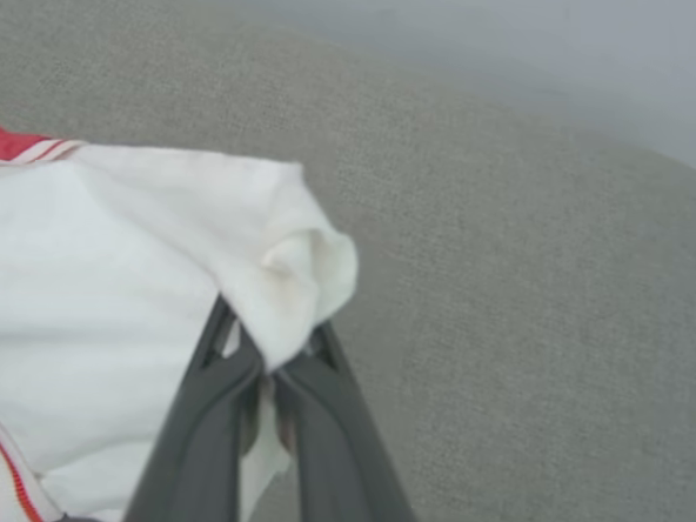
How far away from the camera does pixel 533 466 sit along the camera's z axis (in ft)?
0.99

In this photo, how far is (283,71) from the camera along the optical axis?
0.37 metres

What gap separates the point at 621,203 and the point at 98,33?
0.36m

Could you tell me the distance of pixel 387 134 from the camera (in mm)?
368

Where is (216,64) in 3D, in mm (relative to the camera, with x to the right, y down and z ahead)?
(-84, -127, 358)

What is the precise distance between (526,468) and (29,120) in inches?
12.79

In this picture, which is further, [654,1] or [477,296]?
[654,1]

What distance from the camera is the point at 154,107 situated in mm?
328

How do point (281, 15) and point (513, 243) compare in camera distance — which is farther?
point (281, 15)

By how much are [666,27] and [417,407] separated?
395mm

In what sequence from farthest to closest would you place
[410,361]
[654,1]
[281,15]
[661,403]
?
[281,15], [654,1], [661,403], [410,361]

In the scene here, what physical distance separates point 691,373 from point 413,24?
1.185ft

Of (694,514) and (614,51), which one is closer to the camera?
(694,514)

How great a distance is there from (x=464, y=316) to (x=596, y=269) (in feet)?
0.32

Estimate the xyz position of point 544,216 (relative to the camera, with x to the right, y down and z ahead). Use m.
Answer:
(0.119, -0.027, 0.372)

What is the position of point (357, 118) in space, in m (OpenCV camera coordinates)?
(0.005, -0.091, 0.367)

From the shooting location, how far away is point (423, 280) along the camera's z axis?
32.7cm

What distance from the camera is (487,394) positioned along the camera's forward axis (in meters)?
0.31

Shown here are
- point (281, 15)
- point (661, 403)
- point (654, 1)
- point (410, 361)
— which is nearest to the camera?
point (410, 361)

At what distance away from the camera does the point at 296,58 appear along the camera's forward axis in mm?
381

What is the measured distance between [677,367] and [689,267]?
72mm

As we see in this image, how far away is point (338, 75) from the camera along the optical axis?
0.38 meters

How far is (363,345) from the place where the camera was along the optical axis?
0.30m
